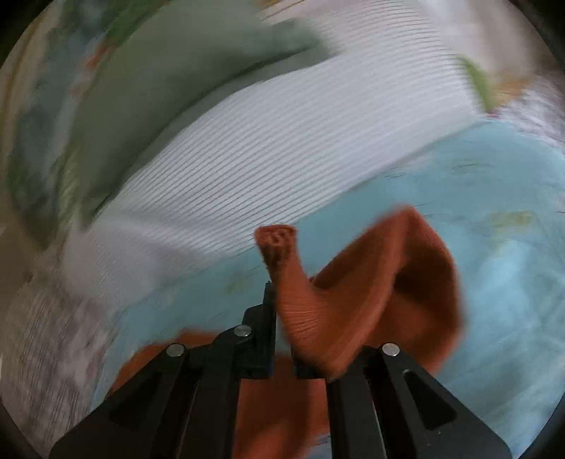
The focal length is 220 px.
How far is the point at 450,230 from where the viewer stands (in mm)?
199

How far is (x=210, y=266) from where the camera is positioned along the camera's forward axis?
0.485 meters

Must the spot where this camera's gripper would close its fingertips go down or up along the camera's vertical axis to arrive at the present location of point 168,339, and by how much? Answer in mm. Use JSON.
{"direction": "down", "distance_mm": 215}

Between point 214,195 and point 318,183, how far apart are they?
197mm

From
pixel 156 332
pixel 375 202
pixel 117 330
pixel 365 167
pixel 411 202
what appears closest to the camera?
pixel 411 202

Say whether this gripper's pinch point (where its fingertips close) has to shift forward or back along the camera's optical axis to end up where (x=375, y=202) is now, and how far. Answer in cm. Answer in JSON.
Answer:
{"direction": "forward", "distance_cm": 18.4}

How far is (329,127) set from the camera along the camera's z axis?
13.40 inches

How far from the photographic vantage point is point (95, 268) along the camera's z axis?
52.0cm

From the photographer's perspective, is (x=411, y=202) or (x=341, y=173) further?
(x=341, y=173)

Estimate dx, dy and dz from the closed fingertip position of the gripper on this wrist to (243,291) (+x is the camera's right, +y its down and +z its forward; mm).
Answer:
(-67, 67, 243)

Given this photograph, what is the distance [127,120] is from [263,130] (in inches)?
10.73

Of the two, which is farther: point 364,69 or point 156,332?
point 156,332

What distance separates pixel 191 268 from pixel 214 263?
0.071 metres

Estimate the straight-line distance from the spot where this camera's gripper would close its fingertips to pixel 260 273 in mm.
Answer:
248

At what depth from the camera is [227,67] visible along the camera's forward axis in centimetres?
28.1

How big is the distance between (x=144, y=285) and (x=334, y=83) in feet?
2.293

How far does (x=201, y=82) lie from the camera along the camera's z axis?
0.952 ft

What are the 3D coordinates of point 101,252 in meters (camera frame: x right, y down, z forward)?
(-0.525, 0.058, 0.474)

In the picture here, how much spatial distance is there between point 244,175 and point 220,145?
2.88 inches

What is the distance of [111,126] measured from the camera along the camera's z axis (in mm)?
301

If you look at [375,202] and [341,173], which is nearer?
[375,202]

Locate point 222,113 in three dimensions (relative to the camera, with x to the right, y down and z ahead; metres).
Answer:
(-0.106, -0.219, 0.346)

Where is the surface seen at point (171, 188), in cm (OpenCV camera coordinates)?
(-22.4, -9.2, 40.0)

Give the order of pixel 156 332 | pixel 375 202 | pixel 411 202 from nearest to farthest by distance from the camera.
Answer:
pixel 411 202
pixel 375 202
pixel 156 332

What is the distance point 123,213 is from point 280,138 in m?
0.394

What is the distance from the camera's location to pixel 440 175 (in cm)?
25.5

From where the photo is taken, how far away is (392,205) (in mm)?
287
